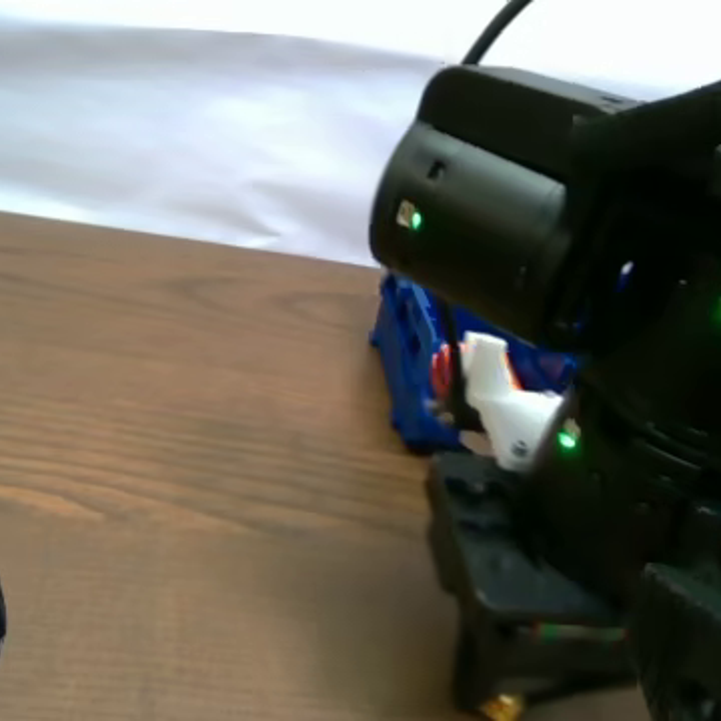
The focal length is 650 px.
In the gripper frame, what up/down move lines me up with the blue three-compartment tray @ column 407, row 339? 0.099 meters down
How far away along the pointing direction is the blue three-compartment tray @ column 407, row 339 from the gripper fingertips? 0.313 meters
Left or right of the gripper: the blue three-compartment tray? Right
